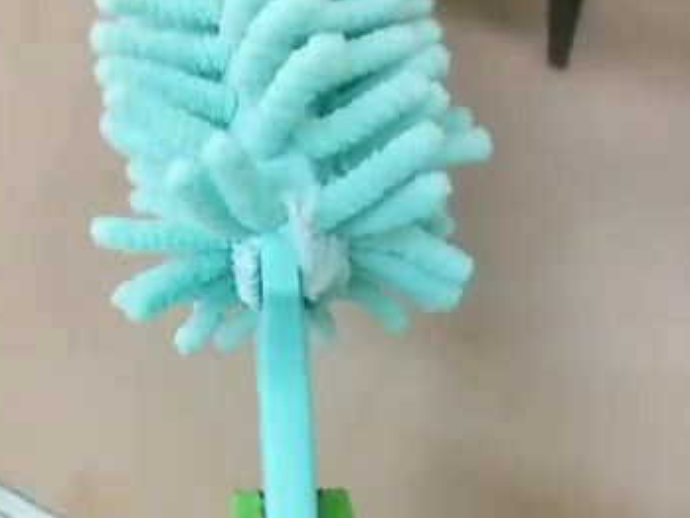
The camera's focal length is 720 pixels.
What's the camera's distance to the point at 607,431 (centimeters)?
36.1 cm
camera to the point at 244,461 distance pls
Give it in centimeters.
40.8 cm
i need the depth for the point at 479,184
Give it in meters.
0.395 m
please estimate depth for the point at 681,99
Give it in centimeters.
37.3 cm
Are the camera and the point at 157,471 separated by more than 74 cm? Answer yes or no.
No
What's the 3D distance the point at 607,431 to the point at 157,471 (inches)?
10.7 in
